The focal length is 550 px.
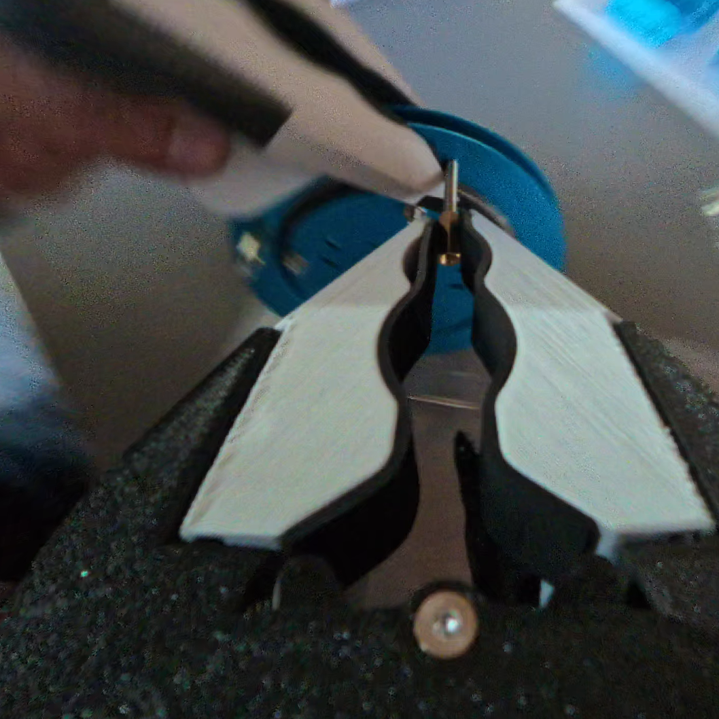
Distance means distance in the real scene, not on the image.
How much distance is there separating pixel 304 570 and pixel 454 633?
18mm

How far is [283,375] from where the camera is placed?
0.293ft

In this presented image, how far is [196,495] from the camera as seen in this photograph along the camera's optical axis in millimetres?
75

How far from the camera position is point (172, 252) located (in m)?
0.269

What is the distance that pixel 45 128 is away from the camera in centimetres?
13.4

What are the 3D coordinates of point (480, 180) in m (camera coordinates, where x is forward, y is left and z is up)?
(0.164, -0.039, 0.057)

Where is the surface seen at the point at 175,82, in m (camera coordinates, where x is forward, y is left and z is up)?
(0.113, 0.037, 0.058)

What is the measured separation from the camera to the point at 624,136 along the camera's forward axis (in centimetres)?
33.6

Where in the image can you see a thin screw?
(450, 212)

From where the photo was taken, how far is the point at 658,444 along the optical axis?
0.070m

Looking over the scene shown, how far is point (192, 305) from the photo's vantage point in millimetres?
257

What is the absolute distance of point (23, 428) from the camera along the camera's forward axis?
1.250 feet

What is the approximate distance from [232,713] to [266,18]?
15.4 centimetres
